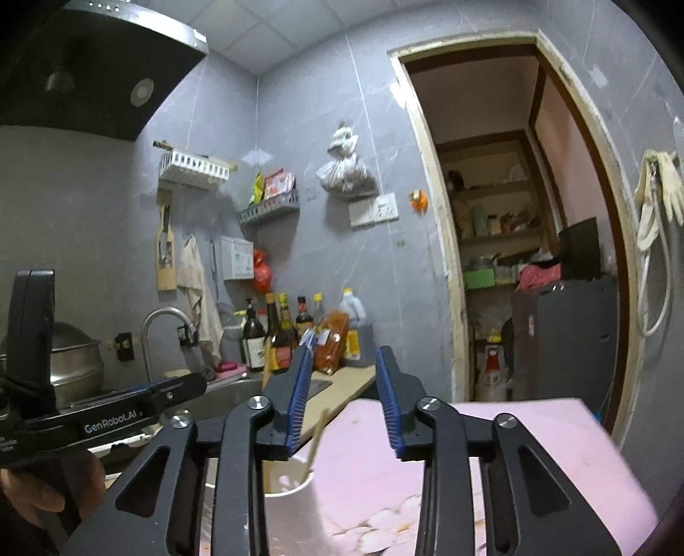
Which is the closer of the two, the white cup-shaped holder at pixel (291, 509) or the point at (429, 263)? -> The white cup-shaped holder at pixel (291, 509).
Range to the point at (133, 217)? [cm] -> 61.2 cm.
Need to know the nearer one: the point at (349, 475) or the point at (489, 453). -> The point at (489, 453).
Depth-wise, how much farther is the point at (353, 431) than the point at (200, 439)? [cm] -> 33.3 cm.
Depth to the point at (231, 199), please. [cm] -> 98.8 cm.
